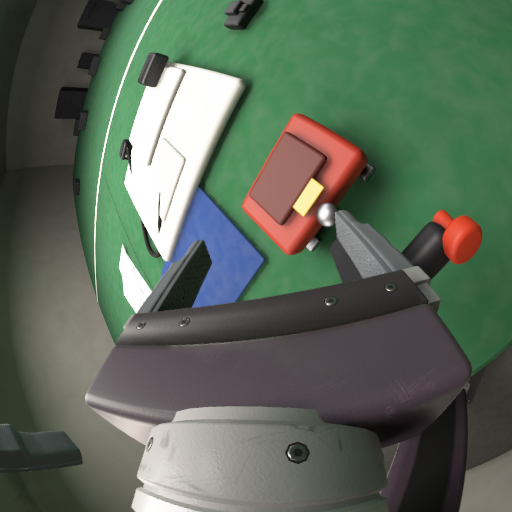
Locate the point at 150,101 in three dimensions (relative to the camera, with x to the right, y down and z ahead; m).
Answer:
(-0.384, -0.562, 0.619)

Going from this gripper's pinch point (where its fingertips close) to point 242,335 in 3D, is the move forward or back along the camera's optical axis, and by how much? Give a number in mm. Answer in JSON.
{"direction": "back", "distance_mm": 122}

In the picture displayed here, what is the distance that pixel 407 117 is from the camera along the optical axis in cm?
24.5

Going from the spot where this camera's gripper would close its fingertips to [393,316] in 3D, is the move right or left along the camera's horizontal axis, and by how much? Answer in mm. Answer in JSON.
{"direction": "right", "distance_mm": 26}

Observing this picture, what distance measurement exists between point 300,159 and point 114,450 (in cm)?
348.6

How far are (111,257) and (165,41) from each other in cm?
139.1

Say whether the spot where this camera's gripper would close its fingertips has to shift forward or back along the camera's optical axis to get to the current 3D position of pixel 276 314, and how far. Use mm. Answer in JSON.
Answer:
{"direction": "back", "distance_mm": 117}

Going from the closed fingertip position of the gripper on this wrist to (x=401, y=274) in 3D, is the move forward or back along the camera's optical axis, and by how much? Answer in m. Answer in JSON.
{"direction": "back", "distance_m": 0.118}

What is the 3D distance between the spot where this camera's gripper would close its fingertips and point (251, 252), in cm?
30.0

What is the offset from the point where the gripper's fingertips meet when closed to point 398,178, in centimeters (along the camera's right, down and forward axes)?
(20.6, -10.4, 9.6)

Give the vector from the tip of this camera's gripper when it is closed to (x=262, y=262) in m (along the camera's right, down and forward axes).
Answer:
(0.002, 0.028, 0.285)

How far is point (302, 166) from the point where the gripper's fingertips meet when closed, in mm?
149

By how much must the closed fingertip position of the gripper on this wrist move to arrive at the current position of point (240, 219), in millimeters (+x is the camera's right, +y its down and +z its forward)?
(-47, -68, 320)

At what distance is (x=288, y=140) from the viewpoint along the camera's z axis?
283 mm

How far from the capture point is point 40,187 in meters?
3.853

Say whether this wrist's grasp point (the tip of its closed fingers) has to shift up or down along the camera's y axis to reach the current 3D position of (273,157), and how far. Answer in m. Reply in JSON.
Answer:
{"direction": "up", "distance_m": 0.128}

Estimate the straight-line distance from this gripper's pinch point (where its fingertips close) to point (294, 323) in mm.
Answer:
127

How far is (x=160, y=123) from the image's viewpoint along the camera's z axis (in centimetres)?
59.3

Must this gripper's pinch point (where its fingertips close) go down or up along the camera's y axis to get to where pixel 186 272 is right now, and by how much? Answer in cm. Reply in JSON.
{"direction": "down", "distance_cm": 2.6}

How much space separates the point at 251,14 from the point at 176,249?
74.9 centimetres
